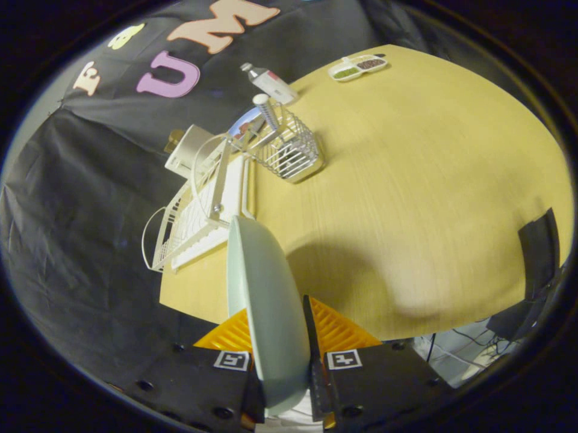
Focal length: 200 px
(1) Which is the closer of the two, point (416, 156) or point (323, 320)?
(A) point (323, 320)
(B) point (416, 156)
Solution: A
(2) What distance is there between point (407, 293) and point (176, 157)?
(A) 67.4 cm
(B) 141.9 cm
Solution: A
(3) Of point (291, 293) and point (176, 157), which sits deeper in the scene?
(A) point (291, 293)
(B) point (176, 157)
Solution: B
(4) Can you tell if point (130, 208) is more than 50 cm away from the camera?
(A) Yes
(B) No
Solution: A
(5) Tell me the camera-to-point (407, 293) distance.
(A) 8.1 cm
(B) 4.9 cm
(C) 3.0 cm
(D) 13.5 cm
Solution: D
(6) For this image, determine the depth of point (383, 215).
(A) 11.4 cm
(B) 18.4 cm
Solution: B
